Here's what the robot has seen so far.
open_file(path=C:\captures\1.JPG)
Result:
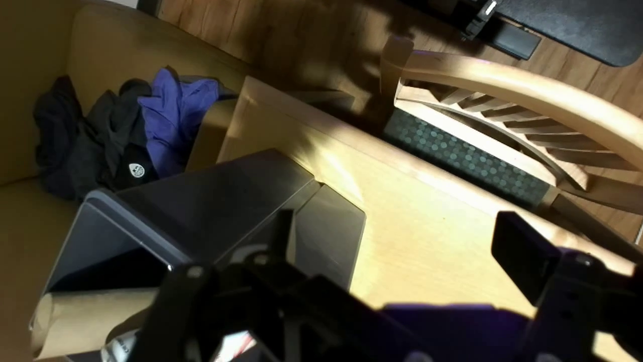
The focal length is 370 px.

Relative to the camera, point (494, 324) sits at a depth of 90 mm.
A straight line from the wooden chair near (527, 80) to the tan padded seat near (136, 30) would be 961 mm long.
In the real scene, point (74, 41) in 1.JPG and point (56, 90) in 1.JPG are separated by 143 mm, point to point.
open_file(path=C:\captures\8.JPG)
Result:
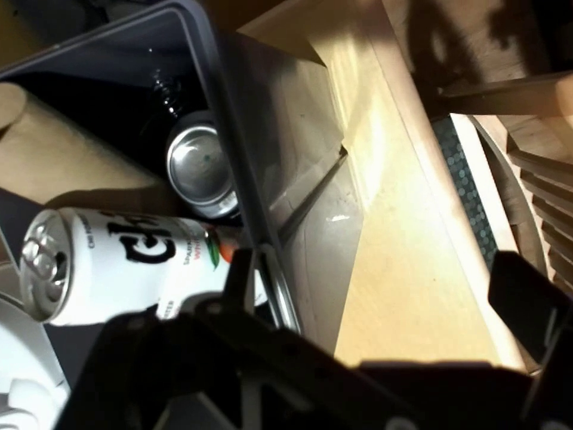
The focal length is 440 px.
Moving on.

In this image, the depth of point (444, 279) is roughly 546 mm.
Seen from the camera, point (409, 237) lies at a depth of 546 mm.
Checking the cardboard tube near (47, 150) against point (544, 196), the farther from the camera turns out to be point (544, 196).
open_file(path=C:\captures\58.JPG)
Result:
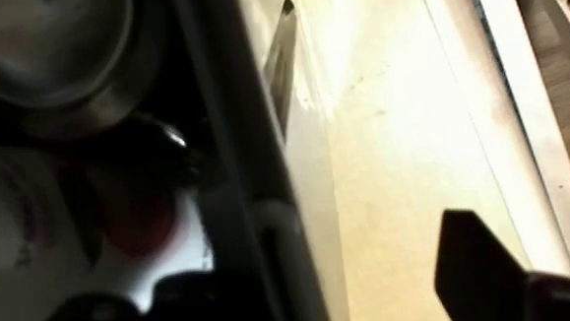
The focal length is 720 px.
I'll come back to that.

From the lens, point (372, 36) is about 465 mm away.
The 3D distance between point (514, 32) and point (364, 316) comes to 394 mm.
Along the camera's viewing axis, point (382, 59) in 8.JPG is 499 mm out.
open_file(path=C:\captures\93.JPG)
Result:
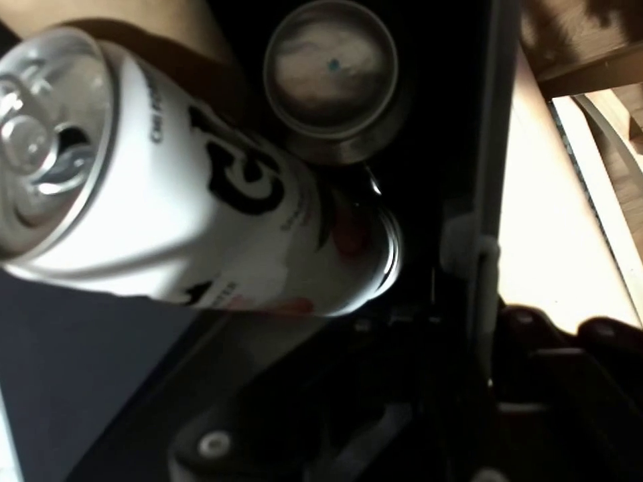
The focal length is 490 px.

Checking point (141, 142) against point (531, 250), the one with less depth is point (141, 142).
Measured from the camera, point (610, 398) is 85 mm away.
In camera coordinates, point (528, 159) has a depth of 435 mm.
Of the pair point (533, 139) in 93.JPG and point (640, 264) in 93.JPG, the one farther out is point (640, 264) in 93.JPG.
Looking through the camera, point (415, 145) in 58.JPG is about 484 mm away.
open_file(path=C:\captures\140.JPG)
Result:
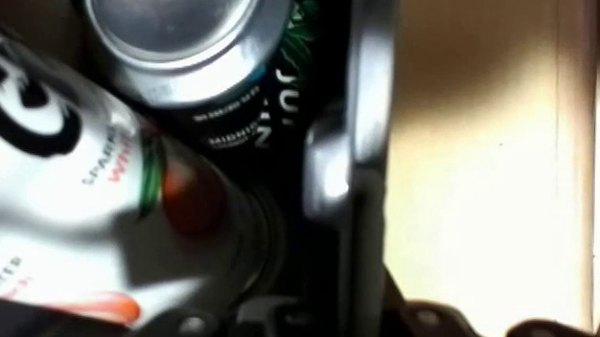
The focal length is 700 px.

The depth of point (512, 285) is 540 mm.
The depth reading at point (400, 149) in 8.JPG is 520 mm.
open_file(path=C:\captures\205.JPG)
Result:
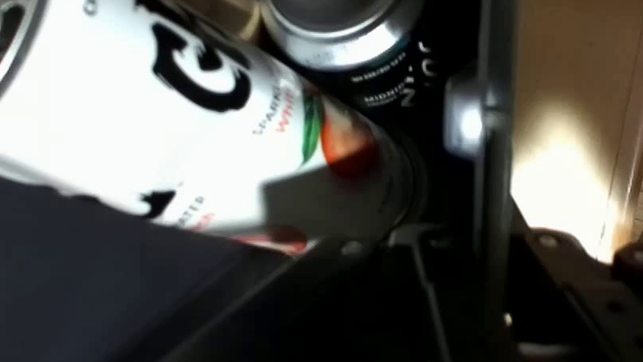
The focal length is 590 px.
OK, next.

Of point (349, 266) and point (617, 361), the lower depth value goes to point (617, 361).
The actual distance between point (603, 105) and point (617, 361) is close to 443 mm.
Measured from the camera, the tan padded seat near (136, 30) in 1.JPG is 970 mm away.
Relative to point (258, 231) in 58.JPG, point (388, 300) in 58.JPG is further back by 415 mm.
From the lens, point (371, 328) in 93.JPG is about 118 mm away.
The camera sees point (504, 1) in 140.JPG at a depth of 535 mm.
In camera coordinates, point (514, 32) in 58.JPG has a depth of 778 mm.
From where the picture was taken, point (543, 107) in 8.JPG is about 407 mm away.
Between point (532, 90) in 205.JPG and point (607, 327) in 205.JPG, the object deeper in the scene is point (532, 90) in 205.JPG.
